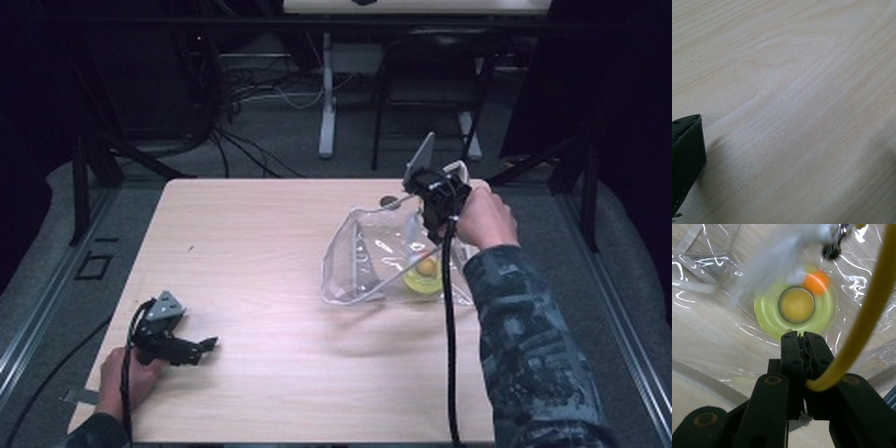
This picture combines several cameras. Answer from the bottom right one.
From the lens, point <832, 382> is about 7 centimetres away.
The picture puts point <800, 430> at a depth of 31 centimetres.
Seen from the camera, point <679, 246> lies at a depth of 23 centimetres.
